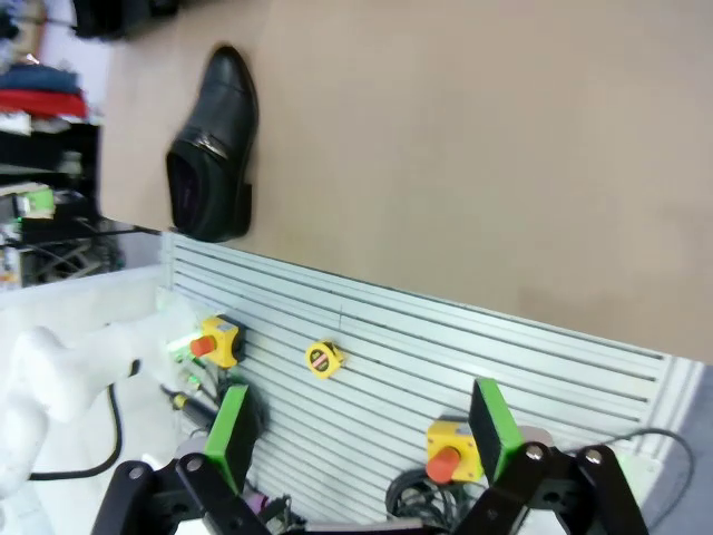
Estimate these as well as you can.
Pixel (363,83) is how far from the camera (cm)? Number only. 40.6
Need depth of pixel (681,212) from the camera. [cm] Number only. 26.5
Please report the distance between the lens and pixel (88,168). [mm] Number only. 1477
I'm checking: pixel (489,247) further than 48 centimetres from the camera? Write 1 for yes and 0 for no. 0
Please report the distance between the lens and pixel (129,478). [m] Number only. 0.084
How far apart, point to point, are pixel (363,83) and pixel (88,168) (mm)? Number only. 1628
